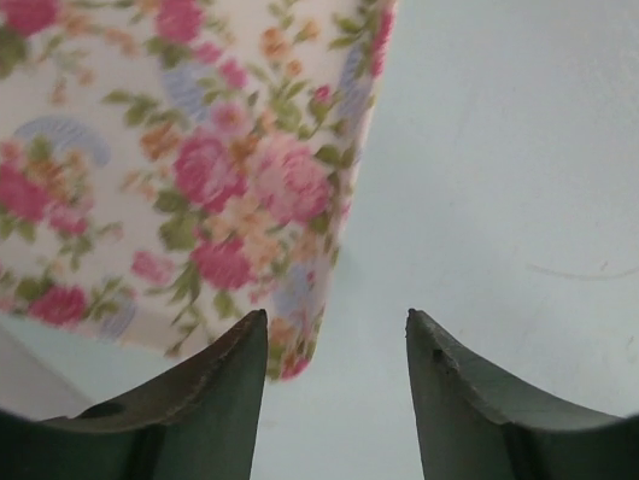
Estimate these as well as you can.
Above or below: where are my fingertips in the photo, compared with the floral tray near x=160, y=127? Below
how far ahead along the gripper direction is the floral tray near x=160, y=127 7.7 cm
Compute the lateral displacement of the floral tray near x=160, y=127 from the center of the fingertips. Left by 6.9 cm
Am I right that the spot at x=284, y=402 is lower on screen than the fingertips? Yes
